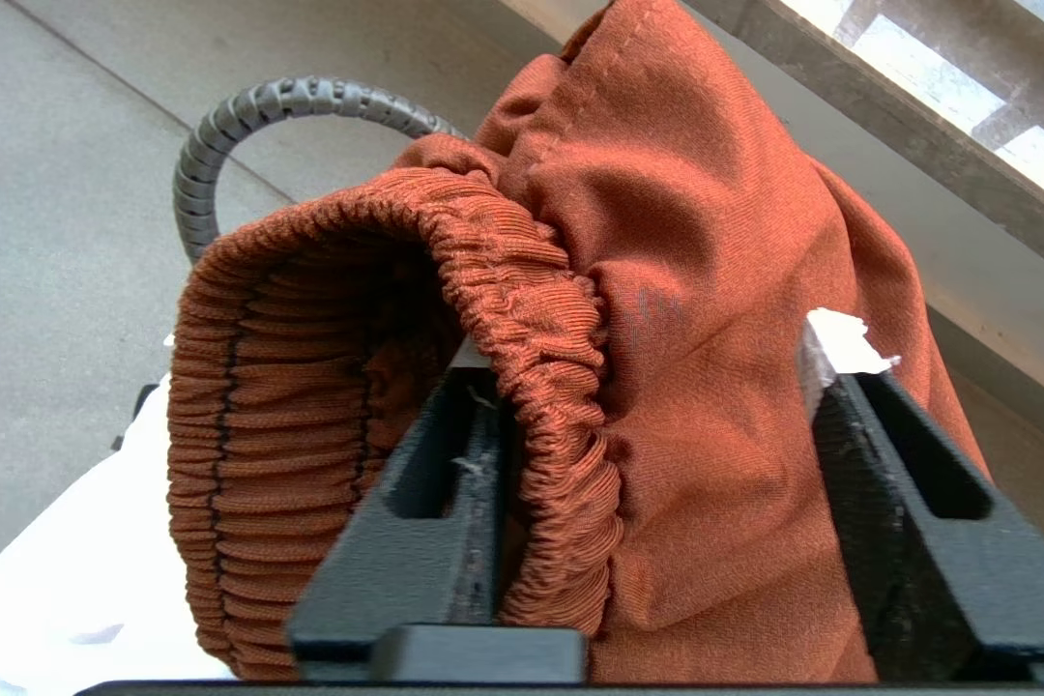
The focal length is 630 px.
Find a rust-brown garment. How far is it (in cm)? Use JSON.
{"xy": [631, 235], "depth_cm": 10.3}
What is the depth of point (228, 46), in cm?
59.5
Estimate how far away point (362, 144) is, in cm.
59.6
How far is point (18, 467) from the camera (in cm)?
55.1
